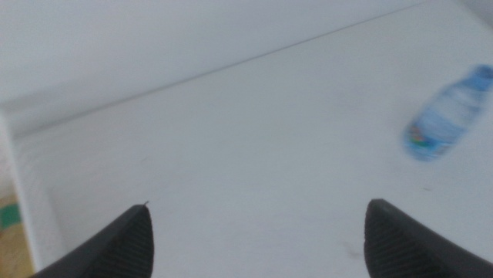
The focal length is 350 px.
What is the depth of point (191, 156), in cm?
52.7
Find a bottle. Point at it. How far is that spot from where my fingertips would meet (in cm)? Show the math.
Where the fingertips would meet: at (258, 229), depth ≈ 11.9 cm
Bottle: at (446, 112), depth ≈ 43.5 cm
Ahead = object depth − fingertip depth = 43.5 − 11.9 = 31.6 cm
Right of the fingertips ≈ 24.4 cm
Down from the fingertips ≈ -6.4 cm
Distance = √(ahead² + right² + down²) = √(31.6² + 24.4² + (-6.4)²) = 40.4 cm
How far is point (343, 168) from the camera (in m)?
0.516
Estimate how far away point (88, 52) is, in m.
0.472
